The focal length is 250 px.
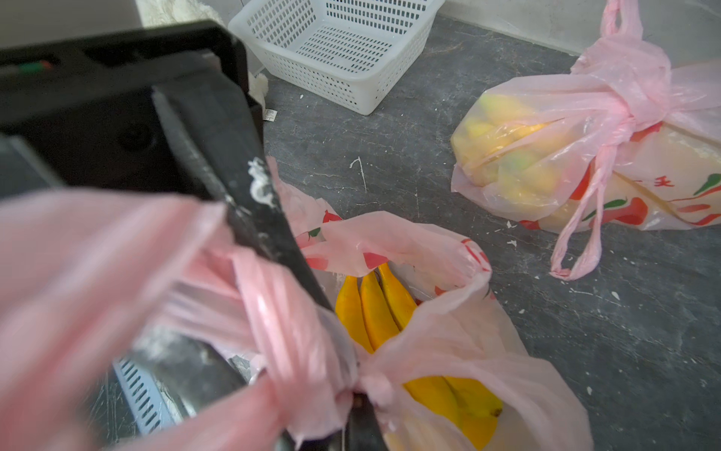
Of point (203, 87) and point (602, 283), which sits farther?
point (602, 283)

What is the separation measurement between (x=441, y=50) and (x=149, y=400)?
2.330 feet

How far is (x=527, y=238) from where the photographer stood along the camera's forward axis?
0.326 meters

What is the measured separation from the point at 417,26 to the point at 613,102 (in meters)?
0.268

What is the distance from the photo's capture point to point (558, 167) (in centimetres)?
24.1

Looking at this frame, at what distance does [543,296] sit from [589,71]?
8.66 inches

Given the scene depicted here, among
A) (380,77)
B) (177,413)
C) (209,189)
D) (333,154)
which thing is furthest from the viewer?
(333,154)

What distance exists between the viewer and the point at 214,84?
66mm

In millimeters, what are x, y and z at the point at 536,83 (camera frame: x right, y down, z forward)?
(191, -134, 255)

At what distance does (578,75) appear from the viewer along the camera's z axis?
0.230m

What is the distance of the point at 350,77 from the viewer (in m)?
0.354

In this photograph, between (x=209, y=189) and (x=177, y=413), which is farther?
(x=177, y=413)

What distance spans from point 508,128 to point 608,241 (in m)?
0.189

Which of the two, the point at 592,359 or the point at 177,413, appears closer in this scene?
the point at 592,359

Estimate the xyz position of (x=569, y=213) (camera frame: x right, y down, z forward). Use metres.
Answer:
(0.223, -0.011, 0.253)

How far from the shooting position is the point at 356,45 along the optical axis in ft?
1.763

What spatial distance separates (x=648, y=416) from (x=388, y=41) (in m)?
0.627

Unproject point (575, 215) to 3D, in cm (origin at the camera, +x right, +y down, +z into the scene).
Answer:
(21.1, -0.9, 23.2)

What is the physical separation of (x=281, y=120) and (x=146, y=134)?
0.475m

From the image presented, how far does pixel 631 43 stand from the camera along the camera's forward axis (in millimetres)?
224

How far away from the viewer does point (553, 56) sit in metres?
0.435

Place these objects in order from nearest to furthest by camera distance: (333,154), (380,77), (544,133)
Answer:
1. (544,133)
2. (380,77)
3. (333,154)

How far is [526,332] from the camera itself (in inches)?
11.28
